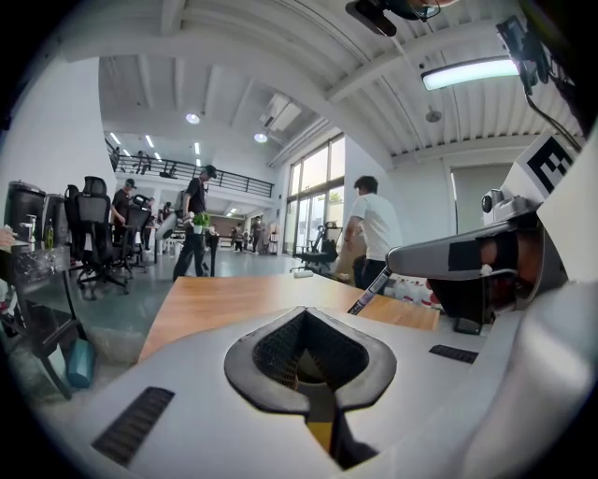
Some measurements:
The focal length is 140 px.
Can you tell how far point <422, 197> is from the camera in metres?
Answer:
1.96m
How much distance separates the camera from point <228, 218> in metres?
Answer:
5.60m
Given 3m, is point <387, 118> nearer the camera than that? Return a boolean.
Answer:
true
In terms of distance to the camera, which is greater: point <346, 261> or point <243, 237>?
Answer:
point <243, 237>
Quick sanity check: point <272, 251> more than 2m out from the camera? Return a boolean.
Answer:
true
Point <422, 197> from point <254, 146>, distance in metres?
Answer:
6.43m
